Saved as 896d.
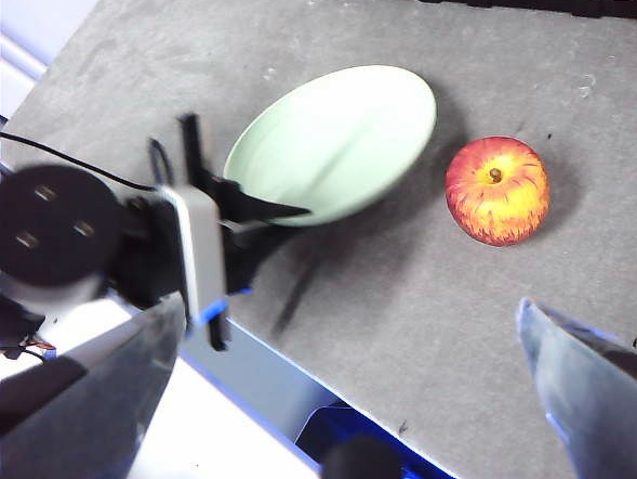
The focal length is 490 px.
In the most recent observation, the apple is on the right.
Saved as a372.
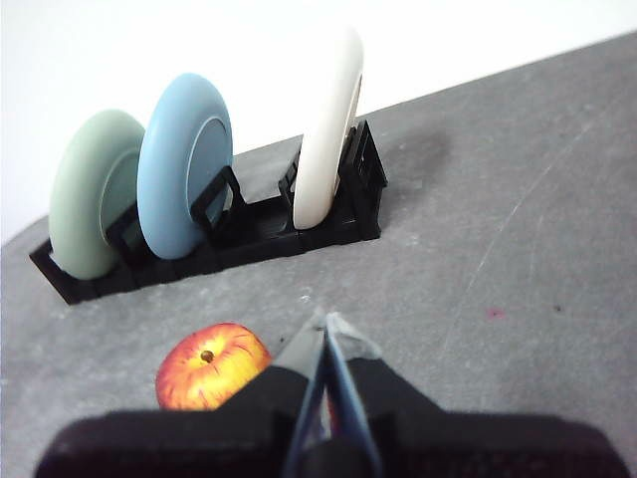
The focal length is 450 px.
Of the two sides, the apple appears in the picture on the left.
